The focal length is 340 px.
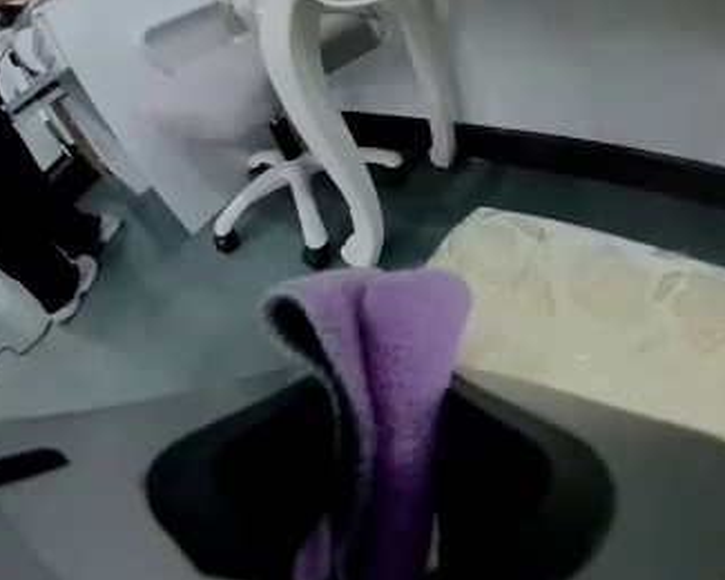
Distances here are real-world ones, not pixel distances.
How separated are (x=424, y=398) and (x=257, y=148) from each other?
1.075 metres

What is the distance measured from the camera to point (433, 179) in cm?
82.9

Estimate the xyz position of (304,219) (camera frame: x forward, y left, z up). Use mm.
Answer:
(747, 133, 155)

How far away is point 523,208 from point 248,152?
0.841m

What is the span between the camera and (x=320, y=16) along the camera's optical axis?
0.334 metres

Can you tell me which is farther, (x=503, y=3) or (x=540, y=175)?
(x=540, y=175)

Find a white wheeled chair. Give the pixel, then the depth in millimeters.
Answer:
[268, 119], 500 millimeters

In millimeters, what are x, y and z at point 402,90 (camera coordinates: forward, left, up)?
(778, -104, 522)

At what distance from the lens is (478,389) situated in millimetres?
90

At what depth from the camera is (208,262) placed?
36.06 inches

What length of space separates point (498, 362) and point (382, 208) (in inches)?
29.48

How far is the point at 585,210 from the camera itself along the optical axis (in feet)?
2.083

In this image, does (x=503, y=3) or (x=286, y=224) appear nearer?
(x=503, y=3)

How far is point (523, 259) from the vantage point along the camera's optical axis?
0.140m

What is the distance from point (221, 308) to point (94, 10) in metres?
0.801

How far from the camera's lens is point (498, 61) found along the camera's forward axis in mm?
569

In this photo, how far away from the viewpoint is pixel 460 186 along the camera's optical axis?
0.791m

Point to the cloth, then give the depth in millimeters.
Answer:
(382, 422), 94 millimeters

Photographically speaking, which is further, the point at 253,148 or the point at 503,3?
the point at 253,148
